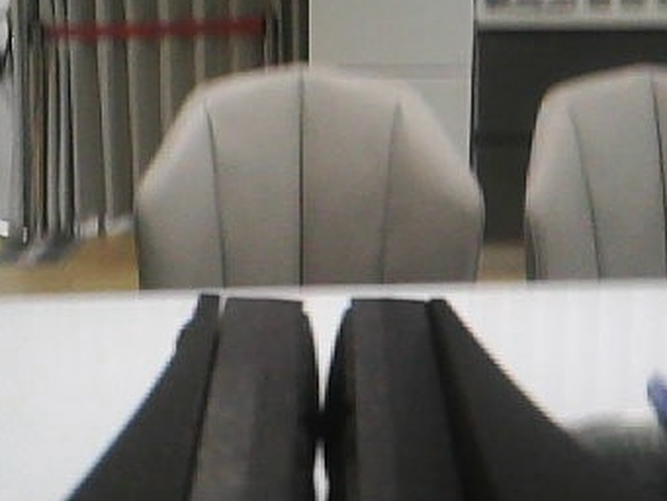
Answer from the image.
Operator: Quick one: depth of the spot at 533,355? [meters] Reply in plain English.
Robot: The spot at 533,355 lies at roughly 0.783 meters from the camera.
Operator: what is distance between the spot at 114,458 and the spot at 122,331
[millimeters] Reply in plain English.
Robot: Straight-line distance, the spot at 114,458 to the spot at 122,331: 764 millimeters.
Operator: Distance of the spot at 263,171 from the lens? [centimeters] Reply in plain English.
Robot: Seen from the camera, the spot at 263,171 lies at a depth of 137.2 centimeters.
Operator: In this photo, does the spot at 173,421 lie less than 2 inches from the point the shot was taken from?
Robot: nope
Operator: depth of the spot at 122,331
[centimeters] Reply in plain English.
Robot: Along the camera's viewing axis, the spot at 122,331 is 82.8 centimeters out.
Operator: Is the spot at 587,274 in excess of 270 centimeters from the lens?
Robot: nope
